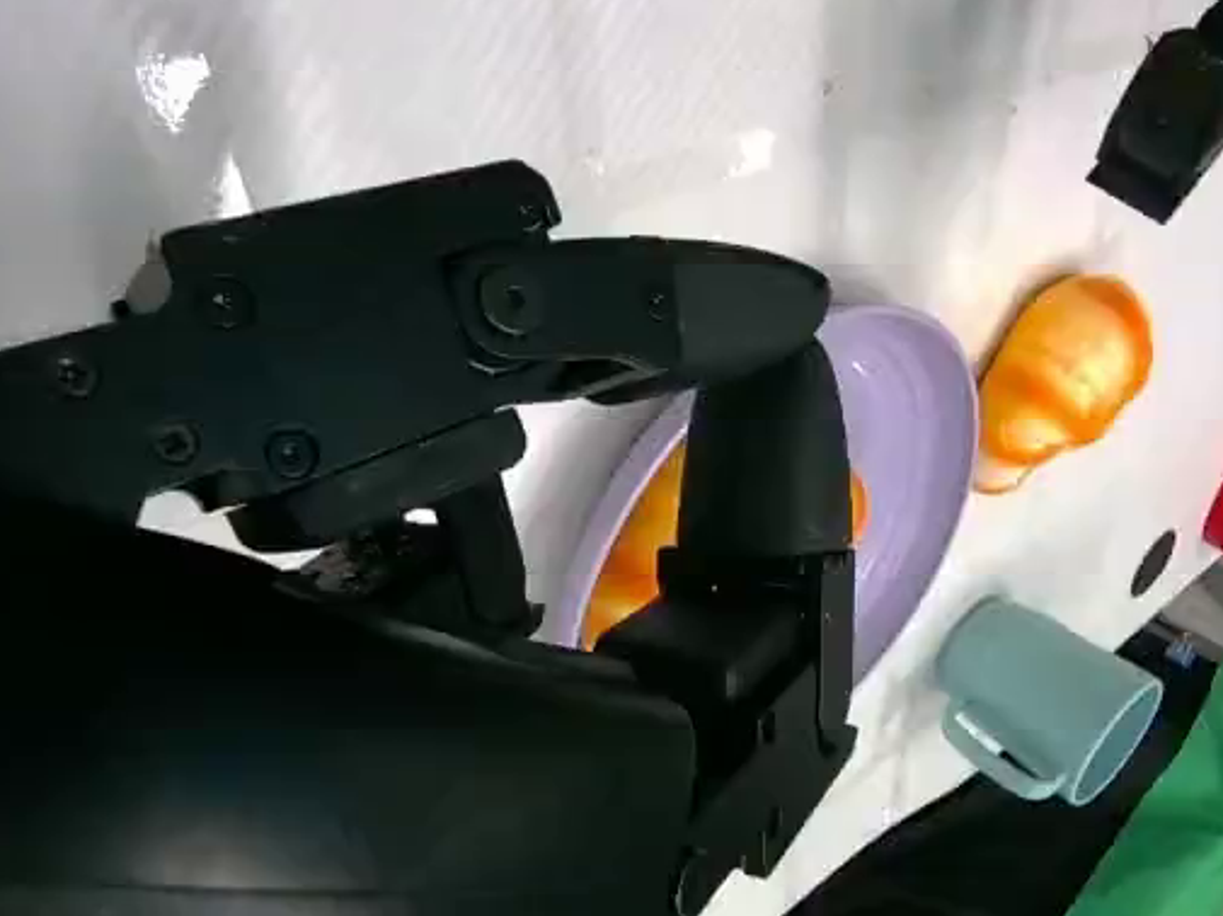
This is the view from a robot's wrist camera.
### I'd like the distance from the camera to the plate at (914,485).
38.7 cm

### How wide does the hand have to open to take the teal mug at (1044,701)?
11.3 cm

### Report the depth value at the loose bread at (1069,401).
39.3 cm

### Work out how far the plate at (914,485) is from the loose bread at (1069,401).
7.5 cm

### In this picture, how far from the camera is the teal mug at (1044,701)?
47.1 cm

